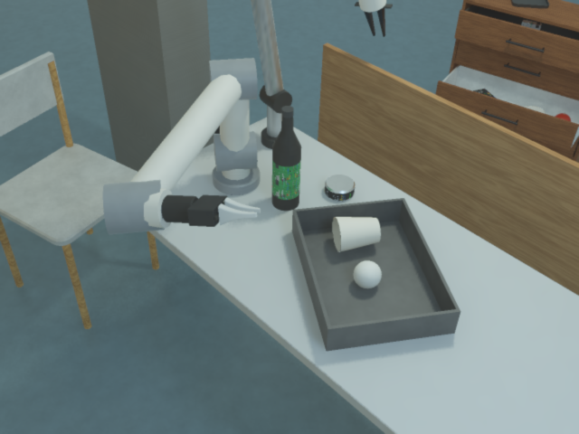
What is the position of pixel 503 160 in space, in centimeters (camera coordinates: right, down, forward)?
(60.6, -16.0, 190.8)

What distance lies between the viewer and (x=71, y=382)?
235.1cm

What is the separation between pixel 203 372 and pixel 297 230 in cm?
93.3

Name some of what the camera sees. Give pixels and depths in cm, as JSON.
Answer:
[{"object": "cup", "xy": [355, 232], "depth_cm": 166.8}, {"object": "bottle", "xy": [286, 165], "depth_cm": 174.0}]

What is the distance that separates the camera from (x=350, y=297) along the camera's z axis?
1603 mm

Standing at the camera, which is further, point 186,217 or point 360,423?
point 360,423

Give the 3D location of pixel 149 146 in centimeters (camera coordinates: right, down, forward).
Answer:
(-59.7, -30.0, 287.8)

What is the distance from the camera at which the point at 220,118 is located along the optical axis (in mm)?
1586

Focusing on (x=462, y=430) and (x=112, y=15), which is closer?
(x=462, y=430)

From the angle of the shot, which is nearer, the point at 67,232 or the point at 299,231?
the point at 299,231

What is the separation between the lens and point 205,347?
2479 millimetres

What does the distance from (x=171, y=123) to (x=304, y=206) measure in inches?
39.33

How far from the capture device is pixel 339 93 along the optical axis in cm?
228.5

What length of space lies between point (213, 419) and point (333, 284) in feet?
2.897

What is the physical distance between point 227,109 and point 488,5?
6.076 ft

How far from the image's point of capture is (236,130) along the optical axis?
1767 mm

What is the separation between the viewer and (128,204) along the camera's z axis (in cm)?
133.3

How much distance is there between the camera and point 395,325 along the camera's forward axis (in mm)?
1471
